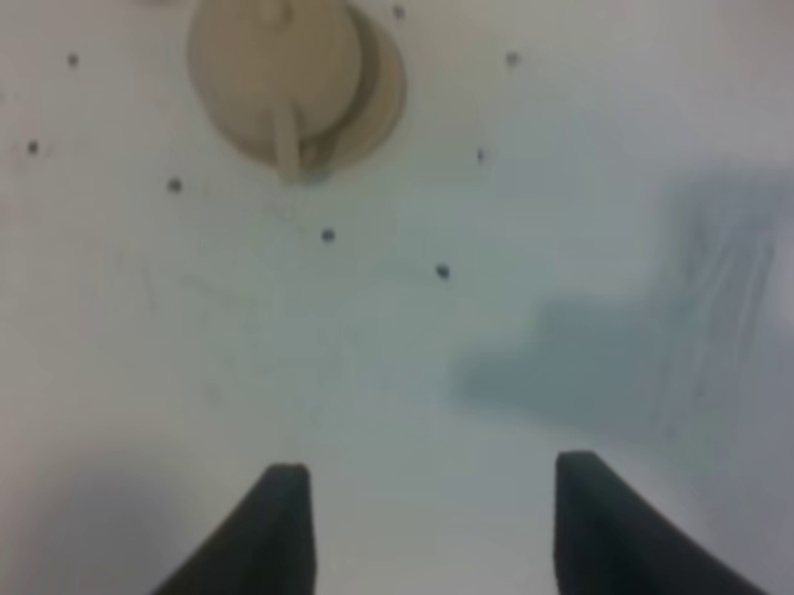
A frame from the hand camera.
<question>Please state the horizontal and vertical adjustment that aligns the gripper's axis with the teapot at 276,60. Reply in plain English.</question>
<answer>60 mm left and 44 mm up to line up with the teapot at 276,60.</answer>
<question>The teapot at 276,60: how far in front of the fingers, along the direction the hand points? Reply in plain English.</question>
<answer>275 mm.</answer>
